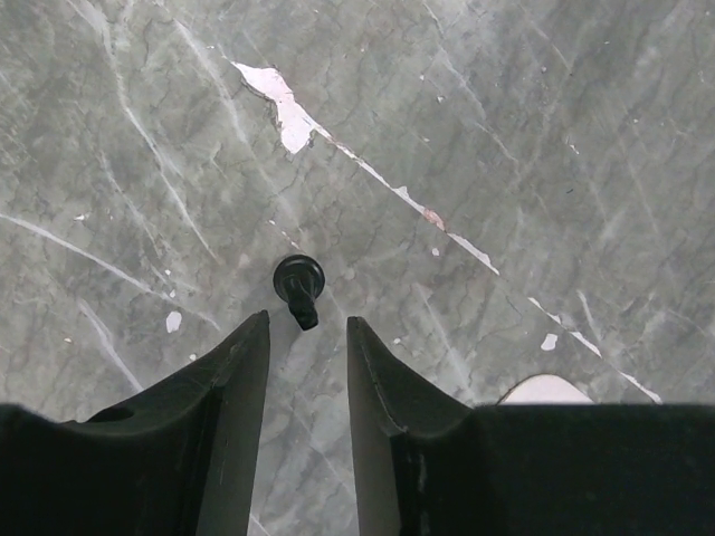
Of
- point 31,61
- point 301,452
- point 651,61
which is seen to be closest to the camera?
point 31,61

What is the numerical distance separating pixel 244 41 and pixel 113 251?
3.20 inches

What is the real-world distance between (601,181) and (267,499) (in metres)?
0.177

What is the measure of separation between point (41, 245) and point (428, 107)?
137 mm

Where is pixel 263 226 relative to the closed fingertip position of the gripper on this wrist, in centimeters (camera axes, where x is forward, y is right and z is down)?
(1.6, -1.6, -3.2)

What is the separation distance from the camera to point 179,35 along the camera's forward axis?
143 mm

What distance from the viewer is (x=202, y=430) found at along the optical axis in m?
0.068

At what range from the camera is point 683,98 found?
0.173 metres

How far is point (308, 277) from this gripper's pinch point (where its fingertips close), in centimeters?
2.3

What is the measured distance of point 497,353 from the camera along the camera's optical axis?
0.629 ft

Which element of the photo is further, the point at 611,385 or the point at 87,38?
the point at 611,385

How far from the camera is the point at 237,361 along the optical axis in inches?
3.93

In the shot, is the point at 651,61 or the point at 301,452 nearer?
the point at 651,61

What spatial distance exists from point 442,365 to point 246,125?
0.374 ft

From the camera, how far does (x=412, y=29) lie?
0.502 ft

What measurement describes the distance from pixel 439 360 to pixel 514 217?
0.197 feet

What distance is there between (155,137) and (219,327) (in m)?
0.068

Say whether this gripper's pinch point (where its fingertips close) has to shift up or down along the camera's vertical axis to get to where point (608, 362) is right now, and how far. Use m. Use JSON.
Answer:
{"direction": "down", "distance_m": 0.020}

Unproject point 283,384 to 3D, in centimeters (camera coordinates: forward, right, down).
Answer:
(18.2, -2.8, 4.4)

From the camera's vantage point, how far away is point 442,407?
3.13 inches

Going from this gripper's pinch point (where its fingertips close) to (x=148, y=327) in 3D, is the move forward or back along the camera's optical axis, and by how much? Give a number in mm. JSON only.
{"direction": "forward", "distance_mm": 20}

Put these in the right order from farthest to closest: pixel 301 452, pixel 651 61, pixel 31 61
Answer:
pixel 301 452 > pixel 651 61 > pixel 31 61

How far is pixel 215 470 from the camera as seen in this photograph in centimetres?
7.4

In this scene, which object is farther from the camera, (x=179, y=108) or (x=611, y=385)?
(x=611, y=385)

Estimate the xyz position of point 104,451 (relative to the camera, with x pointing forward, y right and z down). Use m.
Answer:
(0.042, -0.023, 0.017)

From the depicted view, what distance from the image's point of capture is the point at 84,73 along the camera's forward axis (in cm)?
14.2

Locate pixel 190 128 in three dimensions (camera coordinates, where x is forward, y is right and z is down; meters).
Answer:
(0.152, -0.054, -0.045)
